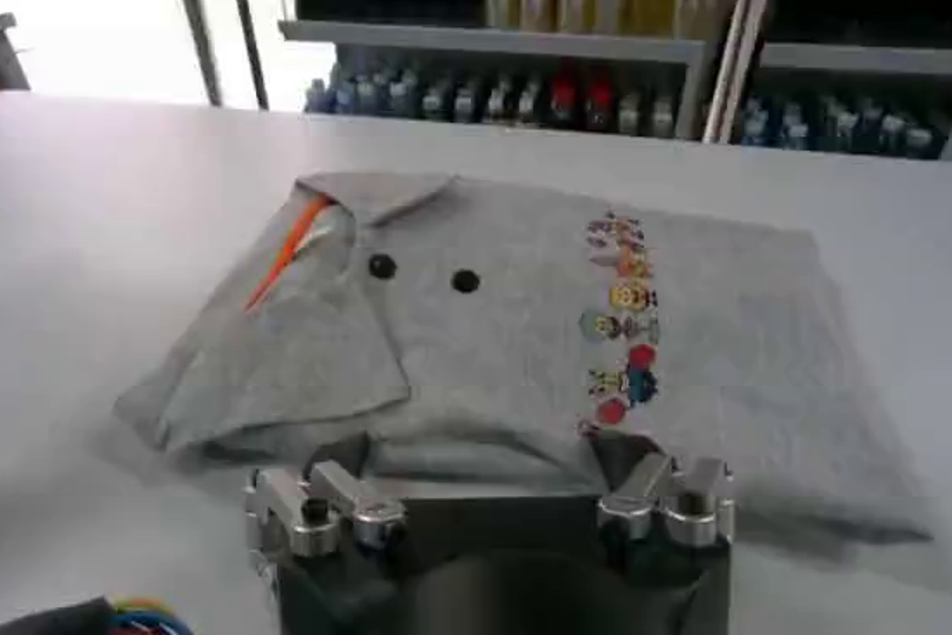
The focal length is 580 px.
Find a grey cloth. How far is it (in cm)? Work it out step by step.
Pixel: (646, 322)
Edges: (210, 302), (863, 377)
Apparent size = √((863 − 210)² + (377 − 302)²) = 657 px
Real size ≈ 31.3 cm
Distance = focal length × real size / apparent size = 580 × 31.3 / 657 = 27.6 cm
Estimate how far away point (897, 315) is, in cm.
30.2
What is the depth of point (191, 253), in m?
0.35
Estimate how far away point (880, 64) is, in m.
1.03
